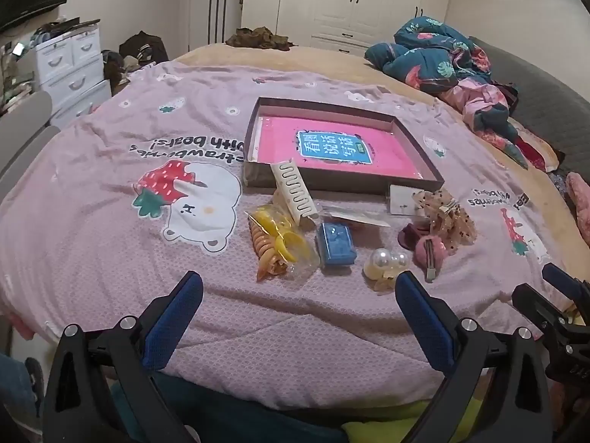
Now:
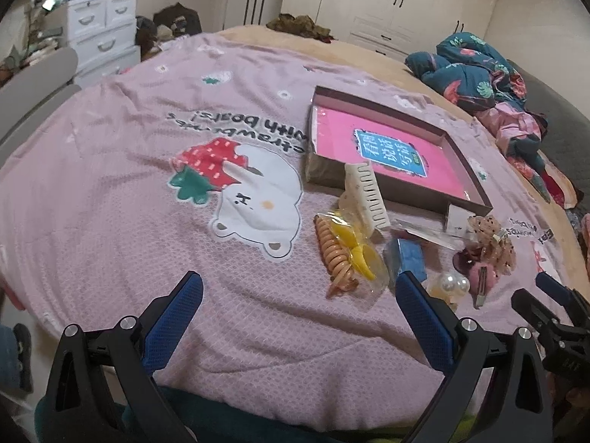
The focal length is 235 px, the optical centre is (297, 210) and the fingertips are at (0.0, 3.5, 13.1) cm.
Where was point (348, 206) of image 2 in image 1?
[279, 201]
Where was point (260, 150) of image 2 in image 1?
[207, 165]
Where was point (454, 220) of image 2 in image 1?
[398, 200]
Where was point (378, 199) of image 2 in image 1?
[302, 191]
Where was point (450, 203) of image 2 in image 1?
[391, 183]
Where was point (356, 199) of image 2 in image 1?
[282, 193]
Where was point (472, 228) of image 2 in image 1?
[419, 204]
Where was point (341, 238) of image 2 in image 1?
[266, 229]
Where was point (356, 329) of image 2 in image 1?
[285, 308]
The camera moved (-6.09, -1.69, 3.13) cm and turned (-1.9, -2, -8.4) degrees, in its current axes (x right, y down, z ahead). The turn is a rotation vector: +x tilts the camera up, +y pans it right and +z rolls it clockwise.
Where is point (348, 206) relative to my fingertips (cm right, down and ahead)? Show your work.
Same point in image 1: (279, 201)
Lens distortion: small
Corrected for the turn = (279, 201) rotated by (1.9, 2, 8.4) degrees = (289, 191)
Disparity in x = 289 - 348 = -59 px
Pixels from centre = 289 - 297 = -8 px
Depth = (focal length · move right - pixels from centre · move ahead) / disparity = (235 · (-6.09) - (-8) · 3.13) / (-59) = (-1431.15 - (-25.04)) / (-59) = -1406.11 / (-59) = 23.8 cm
Right of the camera = (x - centre x) · depth / focal length = (348 - 297) · 23.8 / 235 = 5.2 cm
Down from the camera = (y - centre y) · depth / focal length = (206 - 210) · 23.8 / 235 = -0.4 cm
Offset = (right, down, depth) - fingertips = (5.2, -0.4, 23.8) - (0.0, 3.5, 13.1) = (5.2, -3.9, 10.7) cm
Between the fingers? no
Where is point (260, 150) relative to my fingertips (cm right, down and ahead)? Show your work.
Same point in image 1: (207, 165)
Lens distortion: too large to triangulate
Estimated depth ≈ 28.2 cm
Right of the camera ≈ -4.6 cm
Down from the camera ≈ -7.4 cm
Offset = (right, down, depth) - fingertips = (-4.6, -7.4, 28.2) - (0.0, 3.5, 13.1) = (-4.6, -10.9, 15.1) cm
Between the fingers? no
